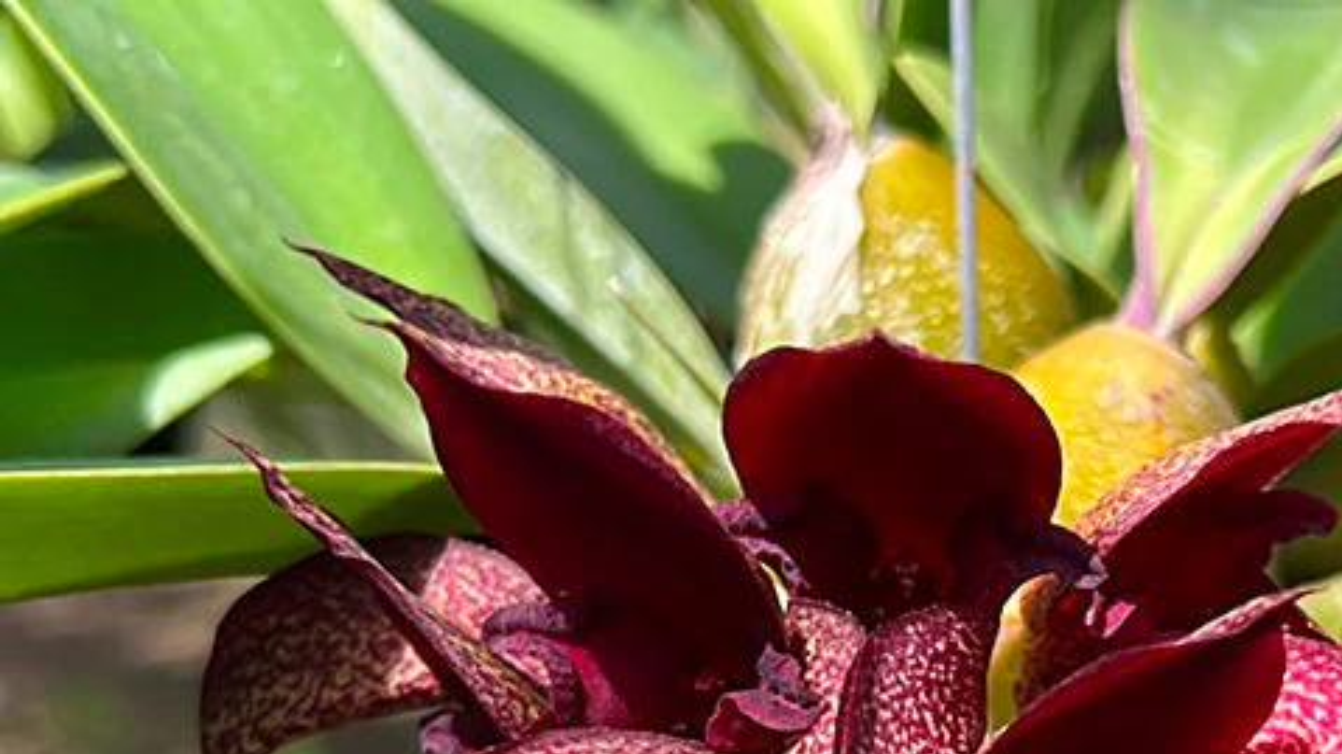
The picture puts the green leaf at (1012, 172) at a depth of twelve inches.
